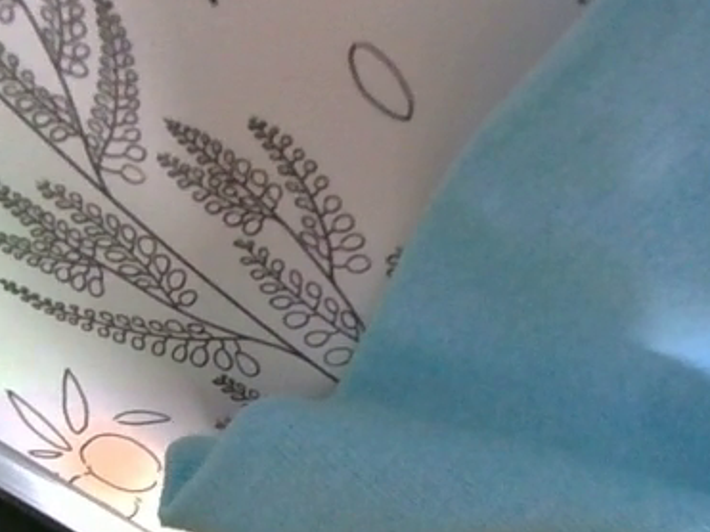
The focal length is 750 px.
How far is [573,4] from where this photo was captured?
0.06 meters

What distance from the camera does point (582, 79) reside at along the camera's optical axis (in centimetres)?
5.9

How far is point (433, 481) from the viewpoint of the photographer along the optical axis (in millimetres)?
70

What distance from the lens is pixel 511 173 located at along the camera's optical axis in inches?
2.51

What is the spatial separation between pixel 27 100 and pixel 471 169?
4.2 centimetres

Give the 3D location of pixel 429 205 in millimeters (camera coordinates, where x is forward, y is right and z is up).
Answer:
(69, 7, 6)

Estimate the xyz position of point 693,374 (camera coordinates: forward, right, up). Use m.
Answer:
(0.072, 0.033, -0.011)

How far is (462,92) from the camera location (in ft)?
0.21

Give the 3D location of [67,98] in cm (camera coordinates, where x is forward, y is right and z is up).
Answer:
(7.0, -2.7, 1.6)

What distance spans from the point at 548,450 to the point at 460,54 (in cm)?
4.1

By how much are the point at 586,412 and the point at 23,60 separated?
0.209 feet

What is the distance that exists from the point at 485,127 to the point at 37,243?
0.159 feet

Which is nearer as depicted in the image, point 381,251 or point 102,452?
point 381,251

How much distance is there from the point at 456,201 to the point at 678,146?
1.9 centimetres

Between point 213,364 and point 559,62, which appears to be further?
point 213,364

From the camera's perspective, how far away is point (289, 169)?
0.07 meters

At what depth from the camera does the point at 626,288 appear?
0.07 metres

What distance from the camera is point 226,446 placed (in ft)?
0.24

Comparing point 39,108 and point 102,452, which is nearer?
point 39,108

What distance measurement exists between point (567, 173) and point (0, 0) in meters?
0.05

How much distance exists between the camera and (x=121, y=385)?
90 mm
